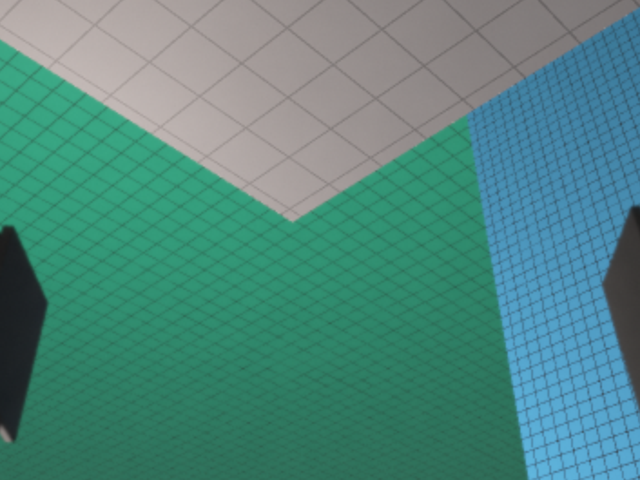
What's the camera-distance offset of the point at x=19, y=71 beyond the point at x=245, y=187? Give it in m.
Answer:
0.89
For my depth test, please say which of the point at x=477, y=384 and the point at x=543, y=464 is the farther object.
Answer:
point at x=477, y=384
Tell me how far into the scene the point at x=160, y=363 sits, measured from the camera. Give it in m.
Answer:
2.16
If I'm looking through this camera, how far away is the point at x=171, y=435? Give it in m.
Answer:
2.49
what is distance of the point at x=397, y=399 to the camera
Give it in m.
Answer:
2.33
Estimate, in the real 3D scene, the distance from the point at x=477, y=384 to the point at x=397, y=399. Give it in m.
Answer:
0.22
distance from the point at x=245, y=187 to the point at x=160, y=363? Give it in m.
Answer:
1.72
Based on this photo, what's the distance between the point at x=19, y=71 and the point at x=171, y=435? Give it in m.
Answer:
1.37
